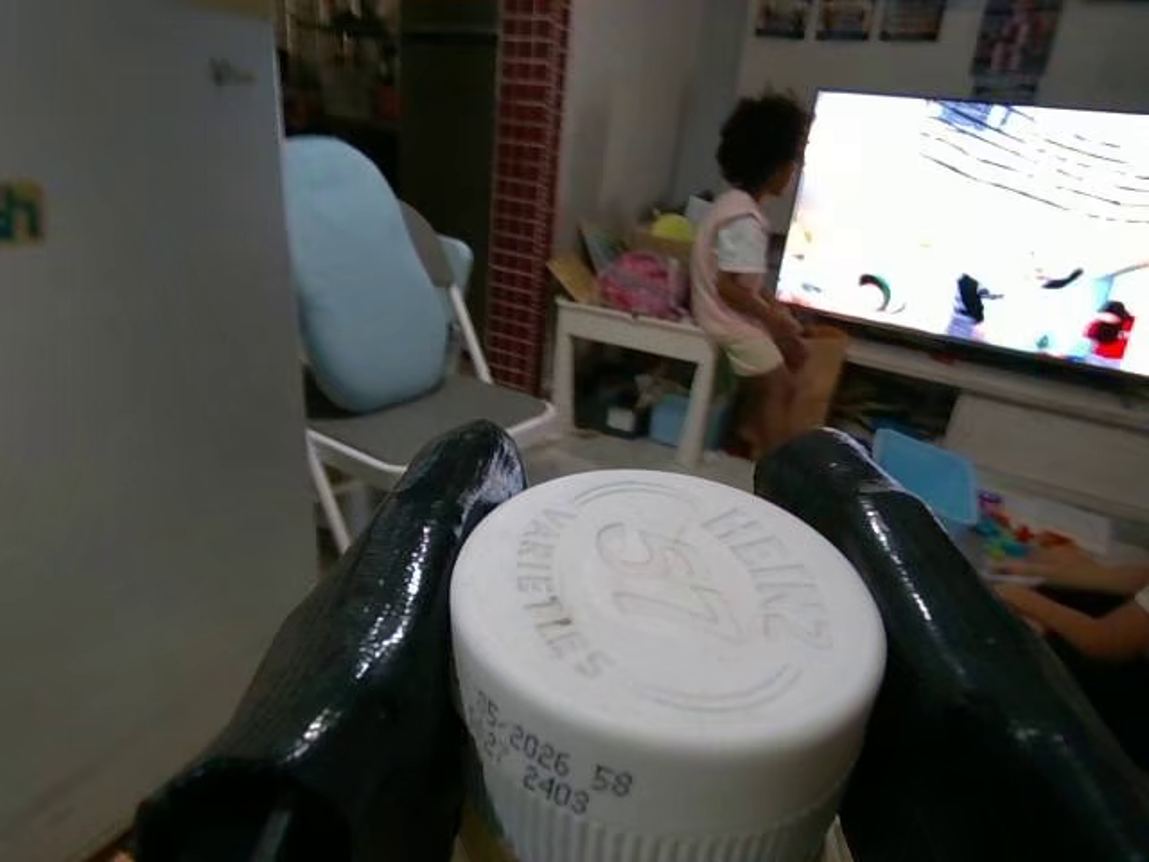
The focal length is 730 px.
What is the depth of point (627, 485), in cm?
7.5
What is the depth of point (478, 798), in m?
0.066
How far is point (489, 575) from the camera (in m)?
0.064
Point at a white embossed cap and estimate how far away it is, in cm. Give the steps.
Pixel: (672, 647)
Endpoints: (458, 666), (882, 666)
Size in pixels = 882 - 458 = 424 px
True size ≈ 3.5 cm
Distance = focal length · true size / size in pixels = 730 · 3.5 / 424 = 6.0 cm
